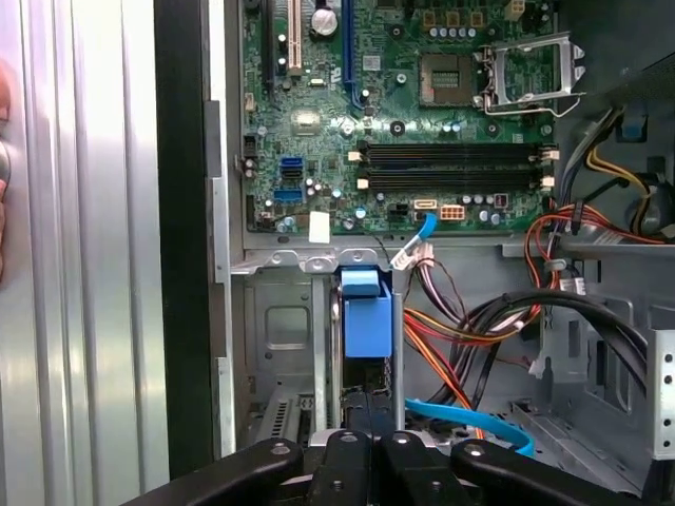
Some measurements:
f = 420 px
Which is the more faraway one, the disk @ (368, 317) or pixel (576, 234)?
I think pixel (576, 234).
Pixel (613, 120) is how far from the camera? Measure in metres. Round it.
Around 0.31 meters.
Pixel (35, 438) farther than pixel (615, 423) by? Measure in metres. Round it.
Pixel (35, 438) is 0.08 meters farther back.
From the camera's point of view, which is nearer: pixel (400, 473) or pixel (602, 464)?
The closer one is pixel (400, 473).
